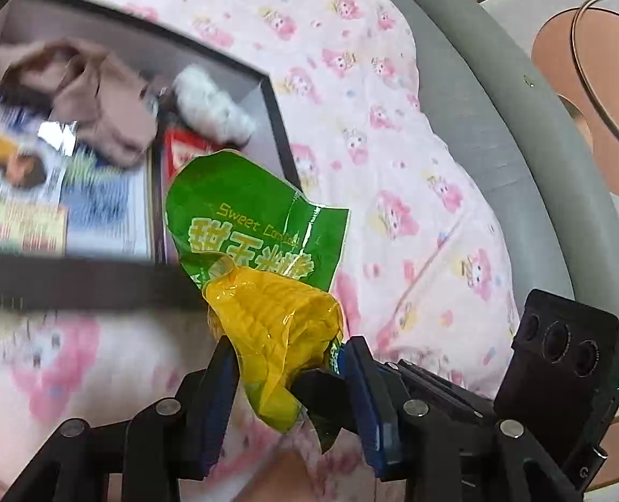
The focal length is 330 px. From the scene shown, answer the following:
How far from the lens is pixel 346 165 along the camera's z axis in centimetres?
49.7

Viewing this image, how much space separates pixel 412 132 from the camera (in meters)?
0.67

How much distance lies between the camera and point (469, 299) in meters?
0.46

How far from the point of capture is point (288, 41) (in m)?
0.56

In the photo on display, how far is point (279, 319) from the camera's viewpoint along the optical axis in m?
0.12

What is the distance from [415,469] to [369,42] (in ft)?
2.79

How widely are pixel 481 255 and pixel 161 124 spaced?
19.84 inches

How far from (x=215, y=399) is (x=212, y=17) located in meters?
0.60

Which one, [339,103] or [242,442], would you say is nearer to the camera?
[242,442]

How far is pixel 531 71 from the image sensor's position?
0.70 m

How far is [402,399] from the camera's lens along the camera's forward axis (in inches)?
3.41

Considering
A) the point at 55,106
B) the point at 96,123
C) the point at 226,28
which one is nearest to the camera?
the point at 55,106

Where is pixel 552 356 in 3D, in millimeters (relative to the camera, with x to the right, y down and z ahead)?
(98, 41, 101)

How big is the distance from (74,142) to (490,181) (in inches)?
32.69

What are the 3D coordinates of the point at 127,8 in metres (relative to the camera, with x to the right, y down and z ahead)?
(-0.242, -0.339, 0.310)

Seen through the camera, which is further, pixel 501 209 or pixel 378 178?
pixel 501 209

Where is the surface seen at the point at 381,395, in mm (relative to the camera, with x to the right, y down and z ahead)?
(21, 42, 88)

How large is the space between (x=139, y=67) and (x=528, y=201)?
83.9 cm

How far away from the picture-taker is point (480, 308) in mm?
461

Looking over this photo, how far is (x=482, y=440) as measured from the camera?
2.76 inches

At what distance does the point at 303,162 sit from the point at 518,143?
66.0 cm

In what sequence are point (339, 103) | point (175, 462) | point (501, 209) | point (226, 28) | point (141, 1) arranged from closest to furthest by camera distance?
point (175, 462) → point (141, 1) → point (226, 28) → point (339, 103) → point (501, 209)

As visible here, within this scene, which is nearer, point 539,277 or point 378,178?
point 378,178
